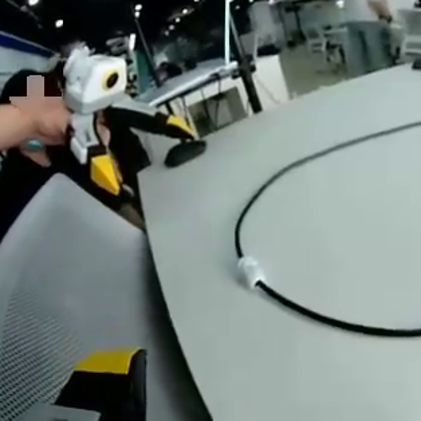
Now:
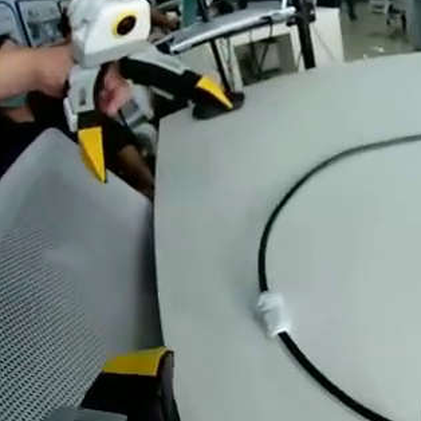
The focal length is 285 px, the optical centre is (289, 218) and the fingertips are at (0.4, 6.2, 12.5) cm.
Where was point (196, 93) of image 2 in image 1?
[167, 128]
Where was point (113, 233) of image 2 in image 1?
[117, 254]
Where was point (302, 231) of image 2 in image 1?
[271, 222]
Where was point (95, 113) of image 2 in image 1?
[100, 147]
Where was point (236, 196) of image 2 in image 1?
[212, 209]
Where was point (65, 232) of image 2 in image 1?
[75, 259]
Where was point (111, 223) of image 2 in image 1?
[115, 247]
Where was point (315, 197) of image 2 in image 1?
[277, 198]
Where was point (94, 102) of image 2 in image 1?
[97, 139]
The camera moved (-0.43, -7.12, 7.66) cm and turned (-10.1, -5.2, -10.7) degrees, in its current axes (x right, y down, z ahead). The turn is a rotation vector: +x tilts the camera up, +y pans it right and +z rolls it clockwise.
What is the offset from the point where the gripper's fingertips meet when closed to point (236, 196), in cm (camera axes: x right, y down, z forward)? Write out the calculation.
Match in image 1: (212, 209)
Lens distortion: small
With the camera's turn undone = (212, 209) rotated by (10.1, 5.2, 10.7) degrees = (245, 147)
Disparity in y = 147 − 196 = -49 px
Pixels from centre = 147 − 218 = -71 px
Depth = (focal length × move down − pixels from centre × move ahead) ÷ disparity = (285 × (-7.12) − (-71) × 7.66) ÷ (-49) = (-2029.2 − (-543.86)) ÷ (-49) = -1485.34 ÷ (-49) = 30.3 cm
Right of the camera ≈ -5.8 cm
Down from the camera ≈ -2.4 cm
Offset = (right, down, depth) − fingertips = (-5.8, -2.4, 30.3) − (0.4, 6.2, 12.5) = (-6.2, -8.6, 17.8) cm
Between the fingers? no
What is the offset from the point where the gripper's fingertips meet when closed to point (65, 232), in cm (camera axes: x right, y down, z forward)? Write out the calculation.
Match in image 1: (75, 259)
Lens distortion: too large to triangulate
Depth by eye ≈ 21.4 cm
Right of the camera ≈ -22.0 cm
Down from the camera ≈ 1.4 cm
Offset = (right, down, depth) − fingertips = (-22.0, 1.4, 21.4) − (0.4, 6.2, 12.5) = (-22.4, -4.8, 8.9) cm
Between the fingers? no
